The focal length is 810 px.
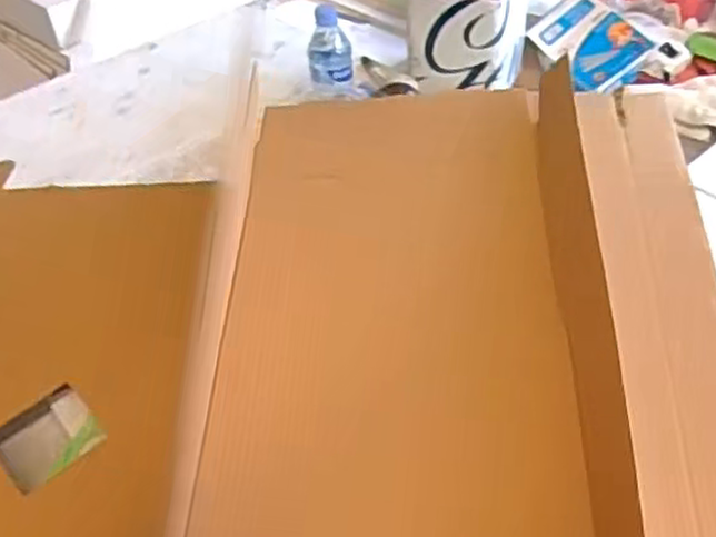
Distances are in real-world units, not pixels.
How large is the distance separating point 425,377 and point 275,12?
91.2 cm

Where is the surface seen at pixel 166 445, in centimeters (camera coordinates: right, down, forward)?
(-22.9, 21.3, 99.7)

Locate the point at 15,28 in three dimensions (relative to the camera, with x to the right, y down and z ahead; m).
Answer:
(-0.919, -0.647, 2.317)

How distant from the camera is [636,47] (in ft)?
4.08

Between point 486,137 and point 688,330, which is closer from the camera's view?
point 688,330

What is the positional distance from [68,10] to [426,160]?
167.8 centimetres

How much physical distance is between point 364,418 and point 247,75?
2.481 ft

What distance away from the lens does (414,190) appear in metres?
0.89

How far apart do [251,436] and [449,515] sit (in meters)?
0.21

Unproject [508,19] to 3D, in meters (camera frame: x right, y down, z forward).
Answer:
(0.226, -0.373, 1.211)

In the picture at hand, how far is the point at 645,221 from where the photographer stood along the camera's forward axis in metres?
0.77

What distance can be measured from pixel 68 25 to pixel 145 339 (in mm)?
1518

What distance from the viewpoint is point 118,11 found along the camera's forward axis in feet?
7.49

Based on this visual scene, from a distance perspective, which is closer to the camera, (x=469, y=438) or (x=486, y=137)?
(x=469, y=438)

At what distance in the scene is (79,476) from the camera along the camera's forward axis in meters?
0.94

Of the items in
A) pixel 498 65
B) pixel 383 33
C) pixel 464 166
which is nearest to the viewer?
pixel 464 166

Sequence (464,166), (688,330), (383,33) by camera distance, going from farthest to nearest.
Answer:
(383,33)
(464,166)
(688,330)

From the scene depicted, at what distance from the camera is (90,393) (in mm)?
975

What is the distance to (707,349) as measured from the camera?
673 millimetres

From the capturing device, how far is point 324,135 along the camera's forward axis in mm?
878

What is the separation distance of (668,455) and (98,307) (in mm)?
687

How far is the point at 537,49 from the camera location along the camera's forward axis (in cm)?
131.2

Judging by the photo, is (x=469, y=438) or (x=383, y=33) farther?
(x=383, y=33)
